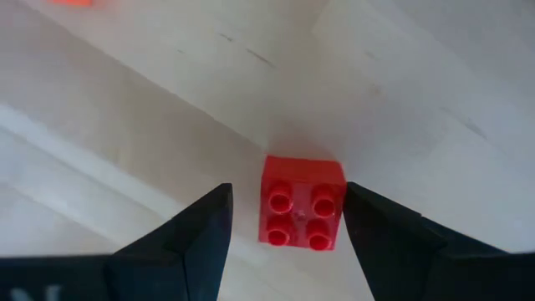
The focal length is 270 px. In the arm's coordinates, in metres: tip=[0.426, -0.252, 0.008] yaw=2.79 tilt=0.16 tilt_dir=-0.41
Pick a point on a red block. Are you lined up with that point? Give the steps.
Red block: at (303, 183)
Going straight down, the gripper lands at: (293, 195)
Gap right in the picture ≈ 0.005 m
Gap up in the picture ≈ 0.008 m
Picture right, in the arm's axes = (cos(yaw), sin(yaw)) = (cos(2.79), sin(2.79)) = (-0.939, 0.344)
Picture up, in the arm's axes = (-sin(yaw), cos(yaw)) = (-0.344, -0.939)
Move = gap right * picture right + gap up * picture up = 0.005 * (-0.939, 0.344) + 0.008 * (-0.344, -0.939) = (-0.007, -0.006) m
New position = tip + move = (0.426, -0.252) + (-0.007, -0.006) = (0.419, -0.258) m
Length of the move = sqrt((-0.007)^2 + (-0.006)^2) = 0.009 m
Lined up (within 0.02 m)? 0.009 < 0.02, so yes
